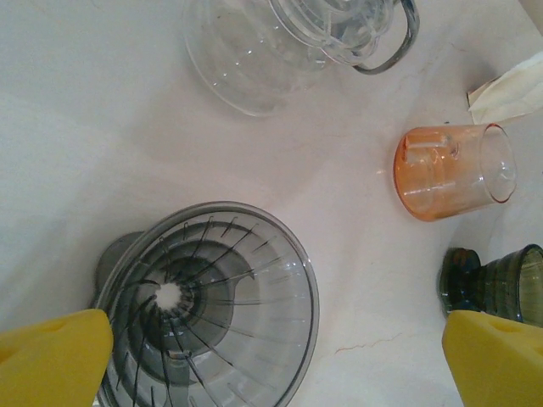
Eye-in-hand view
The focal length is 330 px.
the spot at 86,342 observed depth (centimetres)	8.3
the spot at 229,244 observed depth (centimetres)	17.7
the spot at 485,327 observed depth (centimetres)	7.7
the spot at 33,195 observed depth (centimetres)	17.2
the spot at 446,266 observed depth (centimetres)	39.1
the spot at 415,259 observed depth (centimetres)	36.3
